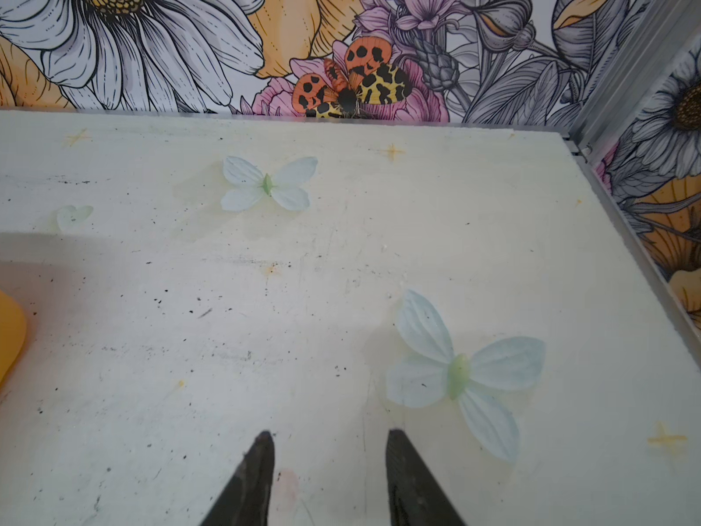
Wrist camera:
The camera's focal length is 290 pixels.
Estimate how far from the lens the surface at (89, 403) is. Reply in plain English. Answer: I'd say 0.176 m.
which is deeper the surface at (371, 460) or the surface at (1, 29)
Reply in plain English. Answer: The surface at (1, 29) is farther.
Give me the range from the camera to the surface at (559, 340). Reply in plain English. Answer: 0.226 m.
